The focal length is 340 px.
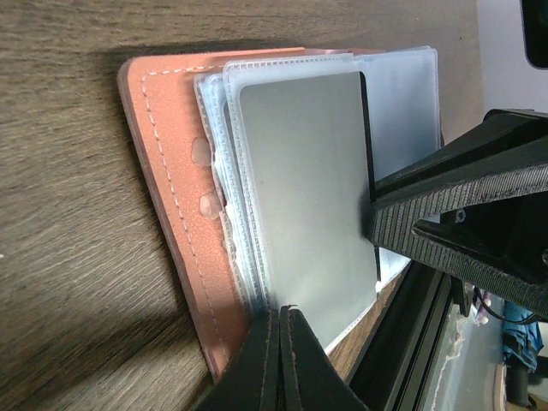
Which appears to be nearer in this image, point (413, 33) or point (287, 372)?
point (287, 372)

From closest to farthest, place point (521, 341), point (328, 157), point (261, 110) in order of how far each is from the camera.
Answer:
1. point (261, 110)
2. point (328, 157)
3. point (521, 341)

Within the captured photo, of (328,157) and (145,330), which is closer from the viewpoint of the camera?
(145,330)

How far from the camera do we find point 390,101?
0.13 m

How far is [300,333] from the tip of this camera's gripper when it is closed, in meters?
0.02

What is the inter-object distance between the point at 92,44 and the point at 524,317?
809mm

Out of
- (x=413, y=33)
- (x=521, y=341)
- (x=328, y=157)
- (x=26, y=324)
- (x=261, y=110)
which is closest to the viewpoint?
(x=26, y=324)

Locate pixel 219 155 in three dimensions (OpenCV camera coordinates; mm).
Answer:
(-13, -12, 78)

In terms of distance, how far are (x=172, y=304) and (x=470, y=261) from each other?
102mm

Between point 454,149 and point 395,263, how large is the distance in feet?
0.17

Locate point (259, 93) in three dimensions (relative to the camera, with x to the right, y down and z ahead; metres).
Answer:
(-0.004, -0.029, 0.084)

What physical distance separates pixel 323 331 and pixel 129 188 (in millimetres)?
78

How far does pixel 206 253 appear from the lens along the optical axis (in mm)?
79

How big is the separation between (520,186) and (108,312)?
119 millimetres

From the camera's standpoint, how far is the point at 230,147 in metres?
0.08

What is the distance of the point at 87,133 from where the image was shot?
64mm

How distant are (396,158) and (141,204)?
0.11 metres

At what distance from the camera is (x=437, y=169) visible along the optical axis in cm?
12.7

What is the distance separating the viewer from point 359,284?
0.13m

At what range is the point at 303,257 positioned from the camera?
0.332 ft

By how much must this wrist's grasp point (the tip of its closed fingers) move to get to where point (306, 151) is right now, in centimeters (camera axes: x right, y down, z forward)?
(0.8, -5.1, 0.3)

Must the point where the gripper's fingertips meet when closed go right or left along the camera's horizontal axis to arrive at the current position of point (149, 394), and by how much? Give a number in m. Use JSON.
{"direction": "left", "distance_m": 0.029}

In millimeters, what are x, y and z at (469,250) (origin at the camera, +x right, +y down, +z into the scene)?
(71, 15, 122)

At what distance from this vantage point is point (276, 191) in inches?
3.57

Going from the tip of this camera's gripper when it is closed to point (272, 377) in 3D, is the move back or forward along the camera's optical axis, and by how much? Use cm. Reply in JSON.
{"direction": "back", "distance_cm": 3.6}

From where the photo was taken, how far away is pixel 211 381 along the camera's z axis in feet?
0.28

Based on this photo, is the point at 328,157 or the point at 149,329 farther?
the point at 328,157
